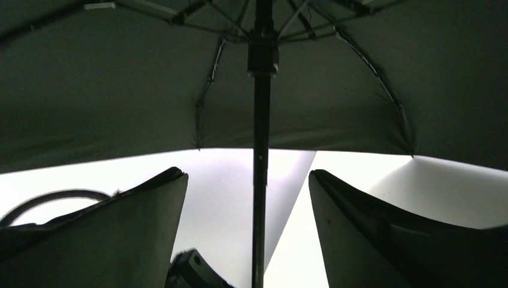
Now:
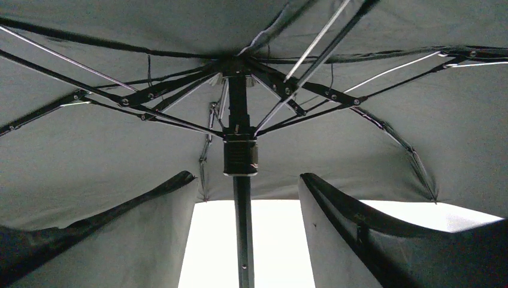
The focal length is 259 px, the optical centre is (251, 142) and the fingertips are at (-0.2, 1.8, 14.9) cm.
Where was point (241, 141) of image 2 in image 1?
[266, 43]
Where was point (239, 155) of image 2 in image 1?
[263, 56]
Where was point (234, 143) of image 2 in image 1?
[259, 45]
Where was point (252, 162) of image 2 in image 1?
[274, 62]
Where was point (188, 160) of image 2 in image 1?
[186, 103]
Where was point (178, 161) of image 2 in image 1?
[176, 102]
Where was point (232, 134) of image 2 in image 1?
[258, 36]
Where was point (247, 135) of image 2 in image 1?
[271, 38]
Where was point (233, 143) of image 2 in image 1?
[258, 45]
